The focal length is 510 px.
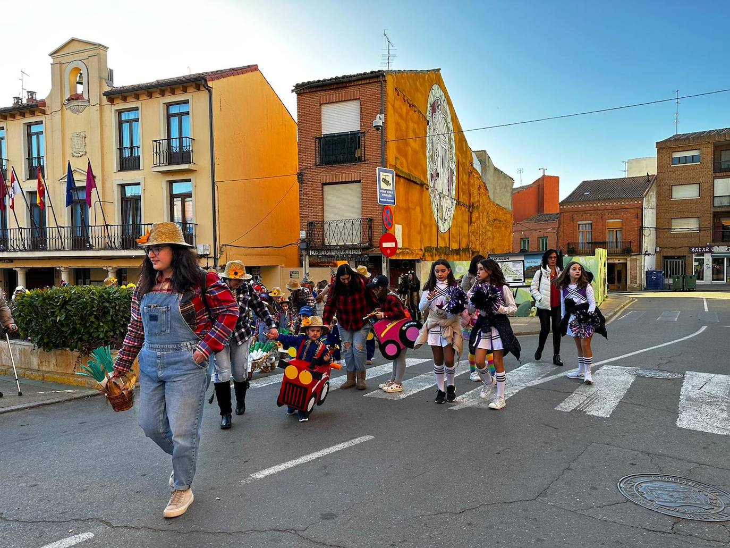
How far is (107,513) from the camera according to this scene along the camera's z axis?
3.55 m

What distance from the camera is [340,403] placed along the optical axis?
6.39 meters

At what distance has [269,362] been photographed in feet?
28.3

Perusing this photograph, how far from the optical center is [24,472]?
4.32m

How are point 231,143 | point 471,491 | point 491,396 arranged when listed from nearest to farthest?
point 471,491
point 491,396
point 231,143

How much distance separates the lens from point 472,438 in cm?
493

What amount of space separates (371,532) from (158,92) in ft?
70.0

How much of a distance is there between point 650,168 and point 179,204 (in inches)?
2046

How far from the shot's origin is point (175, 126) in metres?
20.9

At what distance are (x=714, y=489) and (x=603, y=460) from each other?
796 millimetres

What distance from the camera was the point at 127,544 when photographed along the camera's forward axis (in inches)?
124

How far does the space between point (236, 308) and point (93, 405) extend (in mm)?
4220

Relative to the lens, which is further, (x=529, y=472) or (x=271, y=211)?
(x=271, y=211)

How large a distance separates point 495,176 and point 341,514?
127 feet

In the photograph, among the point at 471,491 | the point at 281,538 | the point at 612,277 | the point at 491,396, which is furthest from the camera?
the point at 612,277

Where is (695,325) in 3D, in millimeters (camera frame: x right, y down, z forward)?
(9431, 1457, 14648)

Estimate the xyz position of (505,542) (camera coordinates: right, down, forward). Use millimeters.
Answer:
(846, 1618, 3086)

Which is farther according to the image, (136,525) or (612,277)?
(612,277)

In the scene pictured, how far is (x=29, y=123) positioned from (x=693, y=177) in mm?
50878

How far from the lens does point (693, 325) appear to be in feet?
48.2

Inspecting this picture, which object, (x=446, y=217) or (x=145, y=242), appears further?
(x=446, y=217)

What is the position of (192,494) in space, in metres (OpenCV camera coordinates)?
(-1.22, 1.55, 3.62)

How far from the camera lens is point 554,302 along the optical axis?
347 inches
